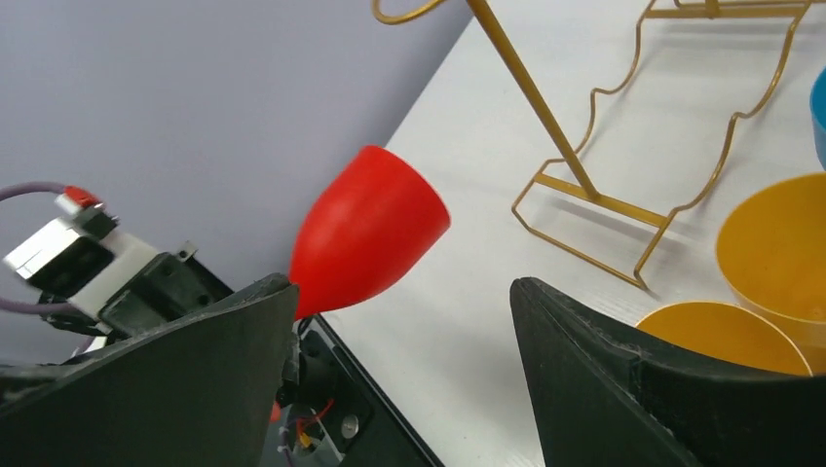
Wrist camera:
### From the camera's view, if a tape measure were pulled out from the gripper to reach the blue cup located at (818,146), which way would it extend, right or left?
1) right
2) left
1)

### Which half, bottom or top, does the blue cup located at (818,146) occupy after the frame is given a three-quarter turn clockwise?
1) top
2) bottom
1)

